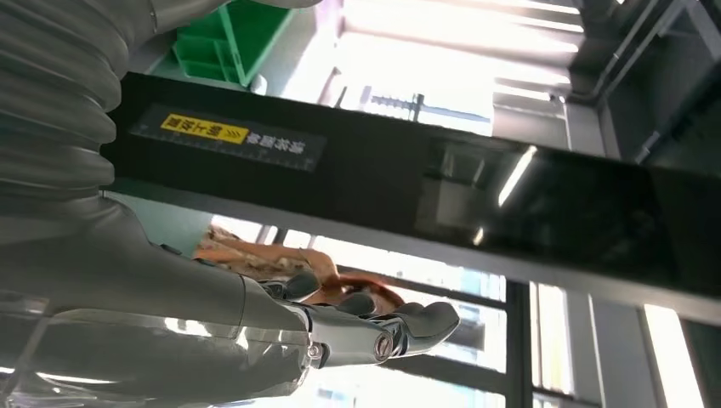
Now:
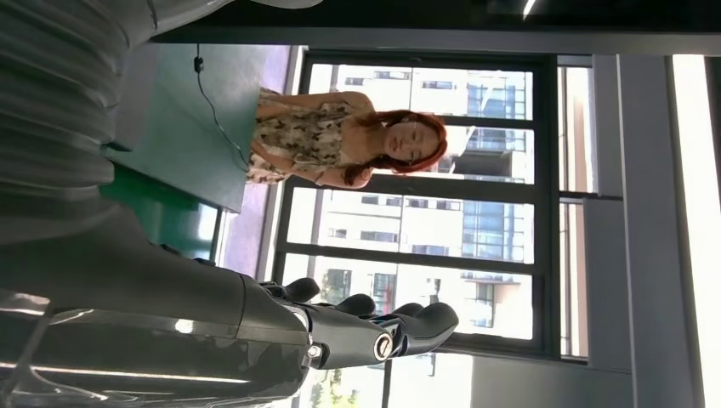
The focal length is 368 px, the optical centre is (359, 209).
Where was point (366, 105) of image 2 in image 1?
[328, 268]
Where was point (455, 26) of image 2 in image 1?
[396, 232]
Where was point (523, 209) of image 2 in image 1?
[493, 402]
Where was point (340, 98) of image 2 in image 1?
[301, 255]
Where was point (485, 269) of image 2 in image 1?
out of view
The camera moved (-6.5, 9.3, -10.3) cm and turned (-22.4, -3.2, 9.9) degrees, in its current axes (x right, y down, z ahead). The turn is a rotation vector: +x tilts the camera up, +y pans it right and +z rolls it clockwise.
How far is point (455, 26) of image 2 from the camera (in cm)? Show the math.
In image 1: (396, 232)
Lens distortion: small
Without the rotation = (396, 232) rotated by (22.4, 3.2, -9.9) degrees = (410, 75)
Disparity in y = 75 - 26 = 49 px
Pixels from centre = 75 - 209 = -134 px
Depth = (focal length * move down - pixels from centre * move ahead) / disparity = (368 * 9.3 - (-134) * (-10.3)) / 49 = (3422.4 - 1380.2) / 49 = 2042.2 / 49 = 41.7 cm
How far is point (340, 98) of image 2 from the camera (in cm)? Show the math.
In image 1: (301, 255)
Lens distortion: small
Without the rotation = (301, 255) rotated by (22.4, 3.2, -9.9) degrees = (317, 117)
Disparity in x = 317 - 340 = -23 px
Pixels from centre = 317 - 359 = -42 px
Depth = (focal length * move right - pixels from centre * move ahead) / disparity = (368 * (-6.5) - (-42) * (-10.3)) / (-23) = (-2392 - 432.6) / (-23) = -2824.6 / (-23) = 122.8 cm
